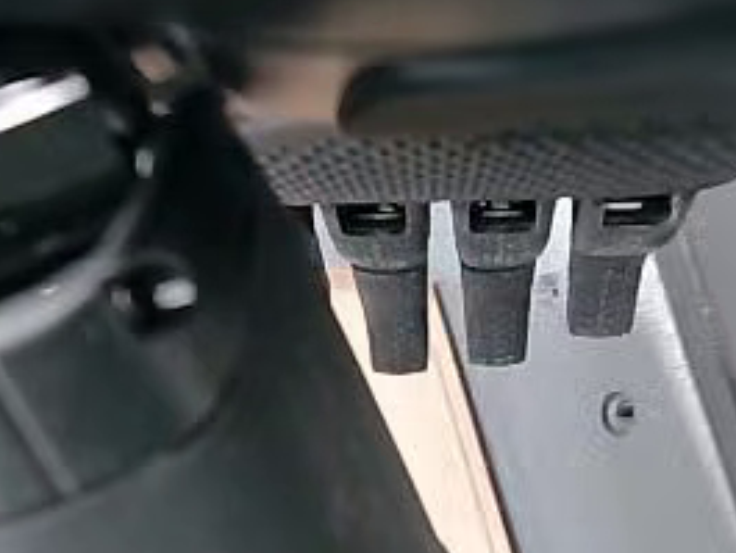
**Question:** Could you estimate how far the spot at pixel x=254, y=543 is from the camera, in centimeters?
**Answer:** 6.2 centimeters

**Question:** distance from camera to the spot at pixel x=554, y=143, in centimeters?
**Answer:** 7.0 centimeters

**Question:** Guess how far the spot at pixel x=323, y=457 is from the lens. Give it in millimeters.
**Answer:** 67 millimeters

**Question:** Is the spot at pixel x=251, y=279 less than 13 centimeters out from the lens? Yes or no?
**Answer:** Yes

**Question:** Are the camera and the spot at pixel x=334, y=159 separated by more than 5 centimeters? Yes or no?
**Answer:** Yes

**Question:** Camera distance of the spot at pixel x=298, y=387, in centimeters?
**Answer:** 6.6 centimeters

